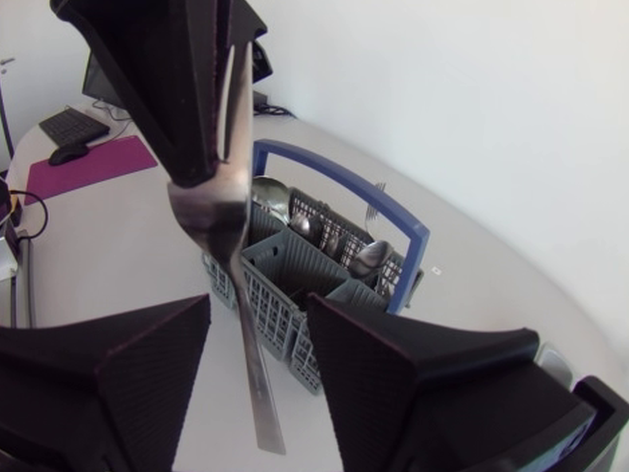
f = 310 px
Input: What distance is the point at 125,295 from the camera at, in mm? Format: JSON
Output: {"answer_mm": 360}
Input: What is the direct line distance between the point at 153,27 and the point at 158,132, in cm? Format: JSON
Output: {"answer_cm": 3.2}
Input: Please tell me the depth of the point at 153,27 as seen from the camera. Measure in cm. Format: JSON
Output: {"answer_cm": 6.1}
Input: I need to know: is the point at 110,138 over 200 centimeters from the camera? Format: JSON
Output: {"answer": false}
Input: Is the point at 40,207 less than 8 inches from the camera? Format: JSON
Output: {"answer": false}
